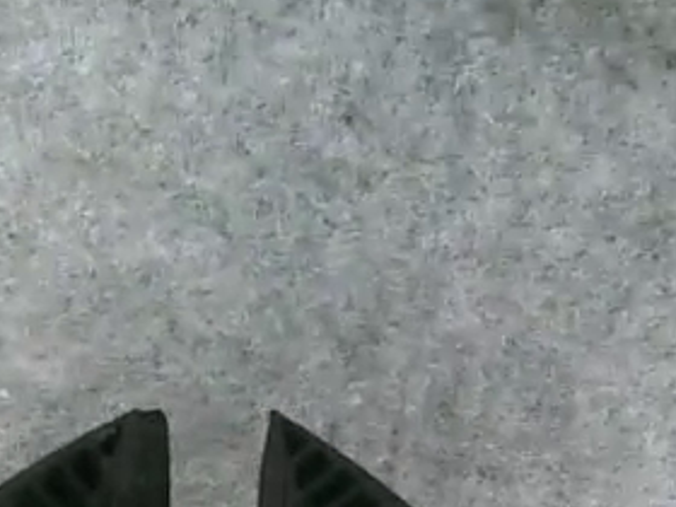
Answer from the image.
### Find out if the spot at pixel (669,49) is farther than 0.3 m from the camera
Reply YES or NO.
NO

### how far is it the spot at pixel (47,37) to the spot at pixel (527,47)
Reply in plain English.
distance from the spot at pixel (47,37) to the spot at pixel (527,47) is roughly 0.084 m

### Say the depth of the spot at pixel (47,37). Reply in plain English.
The distance from the camera to the spot at pixel (47,37) comes out to 0.187 m.

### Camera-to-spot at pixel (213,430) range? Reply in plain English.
The estimated depth of the spot at pixel (213,430) from the camera is 0.220 m.

